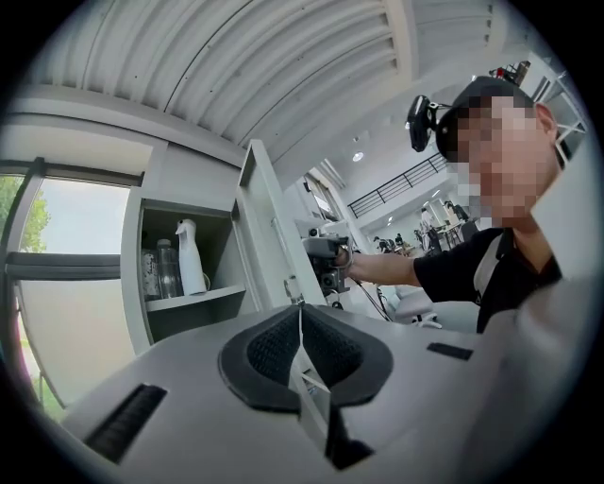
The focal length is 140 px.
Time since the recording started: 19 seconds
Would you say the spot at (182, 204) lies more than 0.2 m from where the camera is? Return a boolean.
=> True
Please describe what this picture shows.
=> A fisheye view from a gripper shows an open cabinet with bottles on a shelf and a person in a cap reaching toward the cabinet door in a large, bright room.
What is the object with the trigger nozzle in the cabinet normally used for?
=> It is used to spray liquid, such as water or cleaner, onto things.
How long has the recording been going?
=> The recording has been going for 19 seconds.
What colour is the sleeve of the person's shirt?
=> Black
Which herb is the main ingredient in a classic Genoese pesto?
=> Basil
